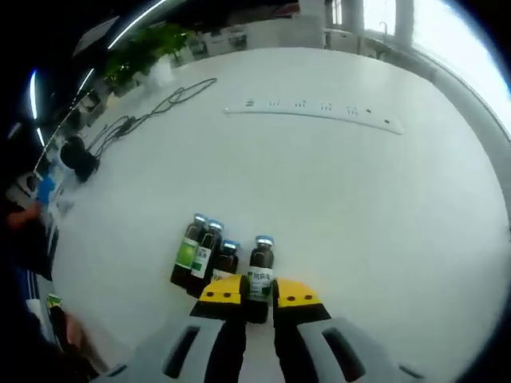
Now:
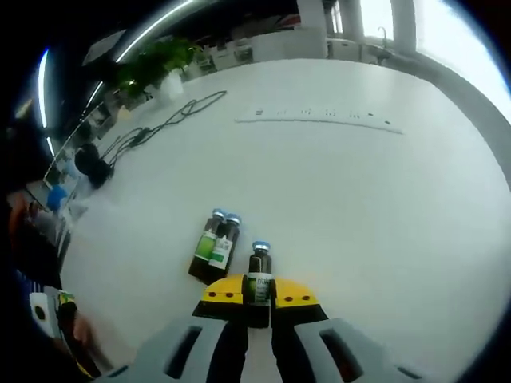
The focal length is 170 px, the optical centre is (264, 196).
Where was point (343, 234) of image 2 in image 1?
[334, 245]
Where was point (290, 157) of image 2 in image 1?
[279, 155]
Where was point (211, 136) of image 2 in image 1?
[196, 127]
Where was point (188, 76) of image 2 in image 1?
[179, 62]
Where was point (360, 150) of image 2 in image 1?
[356, 150]
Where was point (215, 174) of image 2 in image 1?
[198, 171]
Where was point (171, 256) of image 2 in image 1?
[154, 260]
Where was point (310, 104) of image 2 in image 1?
[305, 96]
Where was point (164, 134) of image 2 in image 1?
[151, 124]
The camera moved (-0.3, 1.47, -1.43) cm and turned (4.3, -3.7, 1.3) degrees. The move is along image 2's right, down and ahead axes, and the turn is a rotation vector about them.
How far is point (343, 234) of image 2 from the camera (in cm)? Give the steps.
Same point in image 1: (334, 245)
Lens distortion: too large to triangulate
Depth ≈ 13.5 cm
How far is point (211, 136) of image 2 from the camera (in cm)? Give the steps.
Same point in image 1: (196, 127)
Lens distortion: too large to triangulate
Depth ≈ 27.6 cm
